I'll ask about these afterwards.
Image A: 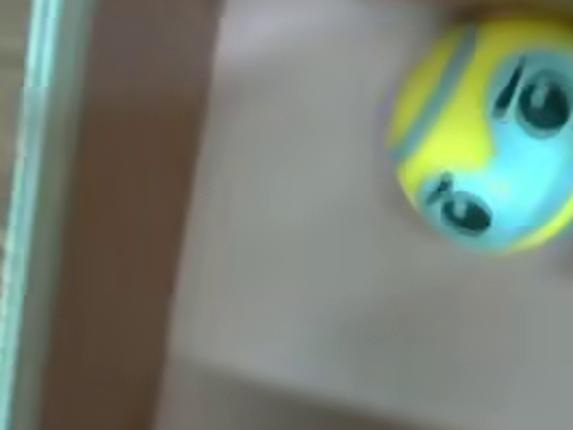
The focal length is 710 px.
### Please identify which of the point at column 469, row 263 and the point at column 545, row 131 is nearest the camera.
The point at column 545, row 131

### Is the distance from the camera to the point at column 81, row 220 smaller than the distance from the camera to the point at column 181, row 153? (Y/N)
Y

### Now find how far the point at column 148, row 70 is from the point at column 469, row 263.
4.3 in

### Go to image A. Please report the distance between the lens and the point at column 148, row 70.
7.2 in

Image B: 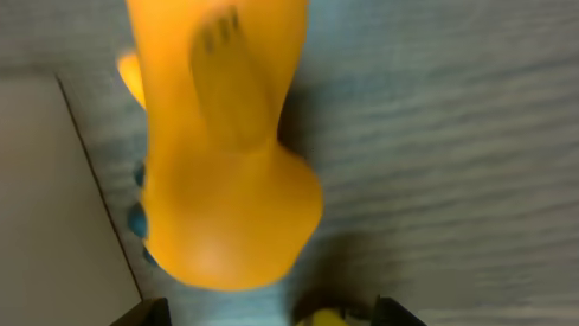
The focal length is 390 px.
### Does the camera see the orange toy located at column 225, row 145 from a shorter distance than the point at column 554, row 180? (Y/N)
Y

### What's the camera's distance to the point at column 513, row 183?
7.2 in

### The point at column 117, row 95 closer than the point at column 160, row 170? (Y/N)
N

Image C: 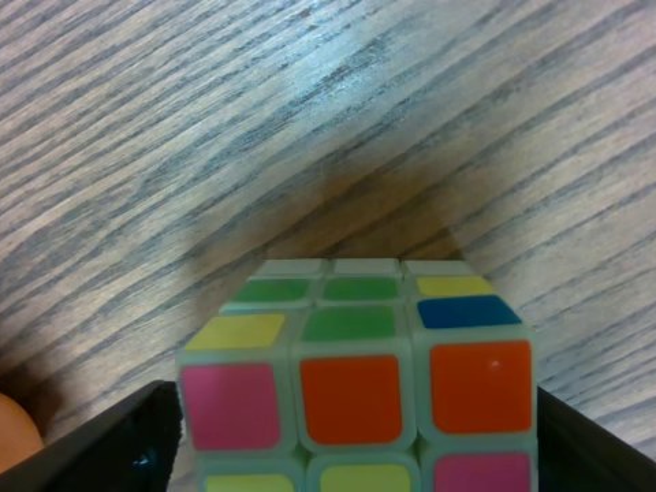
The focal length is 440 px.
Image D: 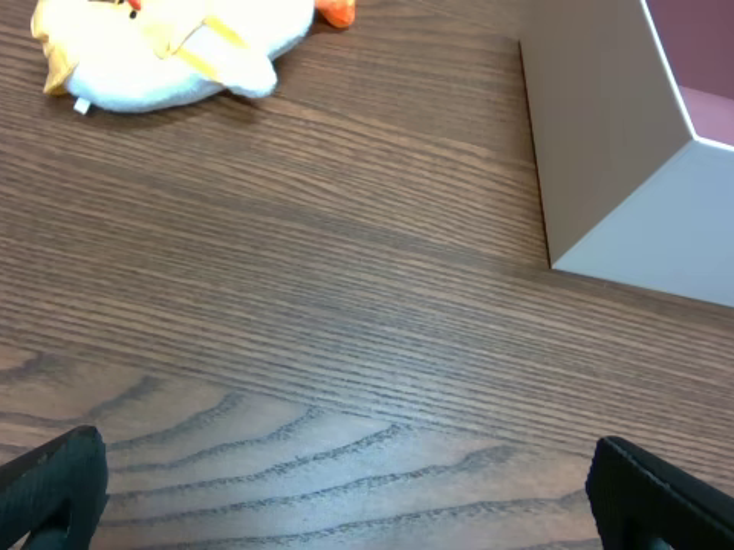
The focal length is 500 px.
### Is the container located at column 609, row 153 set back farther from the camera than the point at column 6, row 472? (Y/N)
Y

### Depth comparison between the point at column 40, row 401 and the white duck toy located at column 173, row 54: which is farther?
The white duck toy located at column 173, row 54

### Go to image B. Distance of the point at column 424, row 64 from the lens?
6.7 in

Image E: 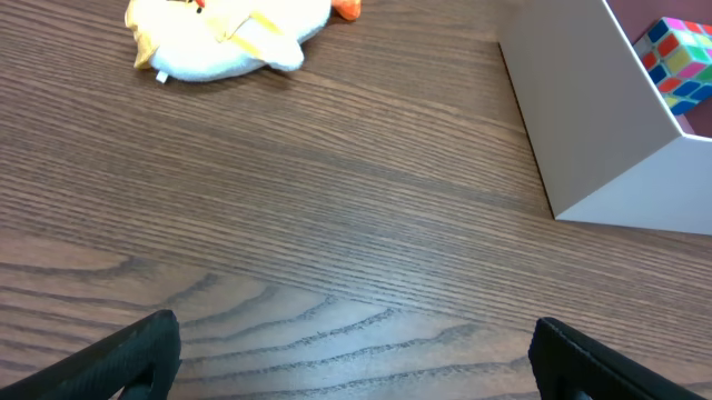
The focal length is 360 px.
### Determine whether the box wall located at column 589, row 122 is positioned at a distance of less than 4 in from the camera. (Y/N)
N

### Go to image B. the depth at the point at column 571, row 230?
7.5 in

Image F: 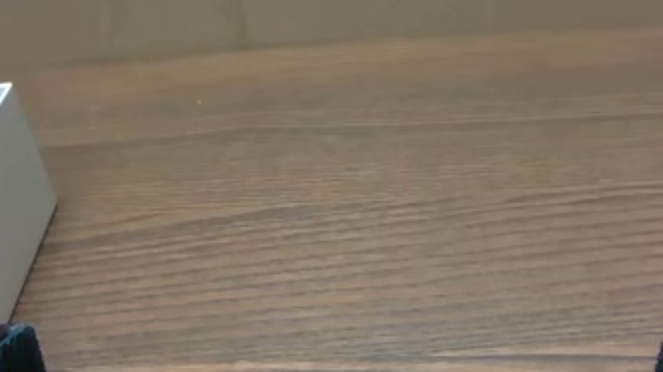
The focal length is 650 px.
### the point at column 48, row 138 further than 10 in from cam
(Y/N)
Y

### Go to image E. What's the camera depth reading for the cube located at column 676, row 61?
11.7 in

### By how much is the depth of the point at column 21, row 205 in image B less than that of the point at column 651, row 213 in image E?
4.7 in

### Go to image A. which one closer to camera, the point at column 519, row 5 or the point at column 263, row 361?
The point at column 519, row 5

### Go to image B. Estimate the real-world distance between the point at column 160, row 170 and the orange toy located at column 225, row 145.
0.9 in

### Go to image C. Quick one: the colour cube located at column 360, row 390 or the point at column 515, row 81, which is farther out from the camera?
The point at column 515, row 81

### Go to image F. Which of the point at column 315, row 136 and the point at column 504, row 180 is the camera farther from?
The point at column 315, row 136

